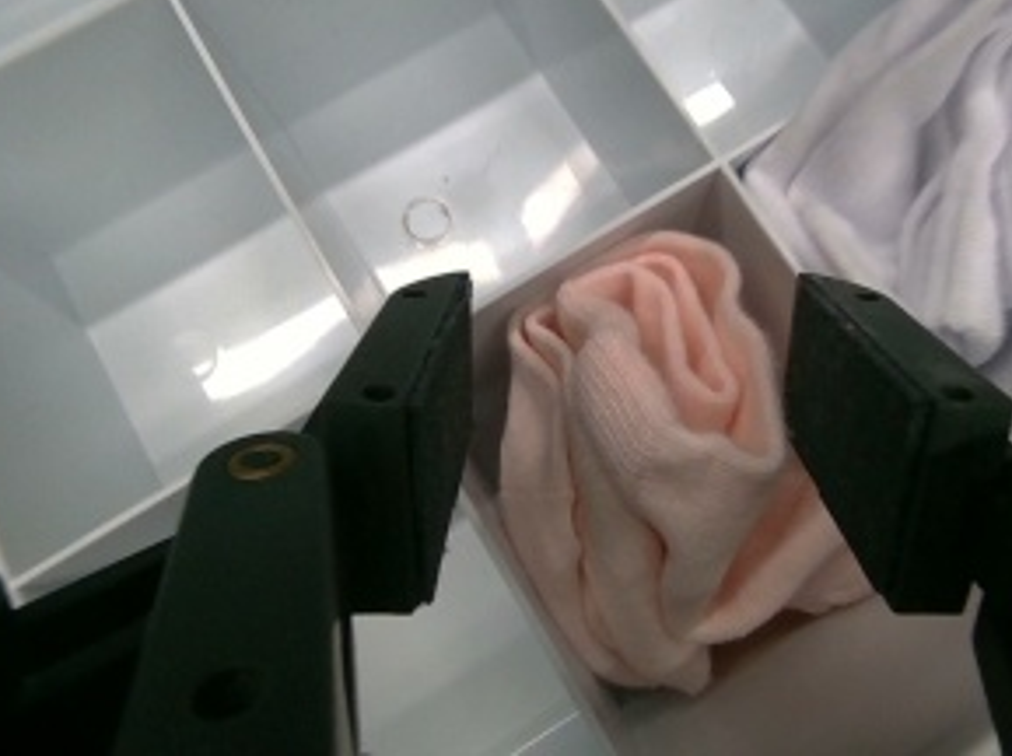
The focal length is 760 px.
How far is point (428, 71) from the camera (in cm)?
18.4
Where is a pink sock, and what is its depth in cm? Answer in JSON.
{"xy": [663, 442], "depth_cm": 9.8}
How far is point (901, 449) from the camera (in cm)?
6.9
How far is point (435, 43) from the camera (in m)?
0.184
